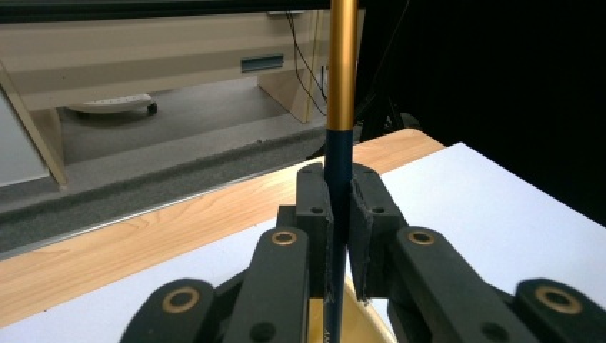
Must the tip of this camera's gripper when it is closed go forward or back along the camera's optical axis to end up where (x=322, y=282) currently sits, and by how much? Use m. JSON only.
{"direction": "back", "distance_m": 0.035}

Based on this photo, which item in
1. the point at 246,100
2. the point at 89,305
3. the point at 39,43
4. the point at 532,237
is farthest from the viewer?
the point at 246,100

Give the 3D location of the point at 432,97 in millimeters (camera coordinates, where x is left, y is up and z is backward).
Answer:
(-560, 320, -1342)

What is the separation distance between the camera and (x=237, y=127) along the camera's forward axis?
1646 millimetres

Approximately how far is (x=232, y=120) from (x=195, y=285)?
5.574 ft

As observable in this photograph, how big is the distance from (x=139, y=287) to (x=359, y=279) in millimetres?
277

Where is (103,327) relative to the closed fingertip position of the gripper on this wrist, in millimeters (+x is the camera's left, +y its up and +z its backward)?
(177, -124, -145)

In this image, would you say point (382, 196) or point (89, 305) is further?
point (89, 305)

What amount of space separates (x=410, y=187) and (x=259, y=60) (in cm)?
113.1

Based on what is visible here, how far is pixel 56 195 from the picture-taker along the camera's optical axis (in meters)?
1.18

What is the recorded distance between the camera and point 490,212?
0.41 meters

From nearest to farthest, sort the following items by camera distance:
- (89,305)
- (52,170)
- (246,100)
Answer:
(89,305) < (52,170) < (246,100)

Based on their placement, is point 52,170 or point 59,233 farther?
point 52,170

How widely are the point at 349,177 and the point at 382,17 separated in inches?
55.80

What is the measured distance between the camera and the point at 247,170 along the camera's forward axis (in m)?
1.38

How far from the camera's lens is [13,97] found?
97.4 cm

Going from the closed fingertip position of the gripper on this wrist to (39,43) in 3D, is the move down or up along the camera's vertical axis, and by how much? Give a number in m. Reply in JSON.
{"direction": "up", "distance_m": 0.402}

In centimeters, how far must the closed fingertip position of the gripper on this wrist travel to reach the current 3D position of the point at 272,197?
31.4

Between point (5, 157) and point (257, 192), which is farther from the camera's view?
point (5, 157)

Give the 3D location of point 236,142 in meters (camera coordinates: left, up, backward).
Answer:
(0.332, 0.147, -1.546)

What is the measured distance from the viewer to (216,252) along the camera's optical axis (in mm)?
325

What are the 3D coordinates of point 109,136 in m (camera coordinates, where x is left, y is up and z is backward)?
(0.941, 0.171, -1.496)

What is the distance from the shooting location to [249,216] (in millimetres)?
393

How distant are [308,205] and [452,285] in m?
0.04

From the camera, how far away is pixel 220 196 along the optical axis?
1.368 feet

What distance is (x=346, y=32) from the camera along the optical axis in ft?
0.28

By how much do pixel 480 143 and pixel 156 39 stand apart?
128.8 centimetres
